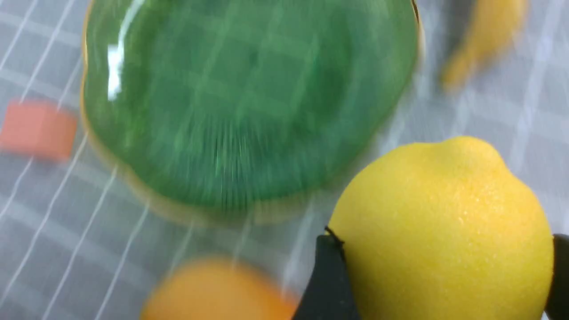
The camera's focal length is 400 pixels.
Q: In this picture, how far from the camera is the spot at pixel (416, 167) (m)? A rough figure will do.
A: 0.10 metres.
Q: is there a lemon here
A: Yes.
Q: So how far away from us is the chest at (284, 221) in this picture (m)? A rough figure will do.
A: No chest in view.
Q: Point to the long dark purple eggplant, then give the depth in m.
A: No long dark purple eggplant in this image.
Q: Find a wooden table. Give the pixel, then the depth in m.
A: Not in view.
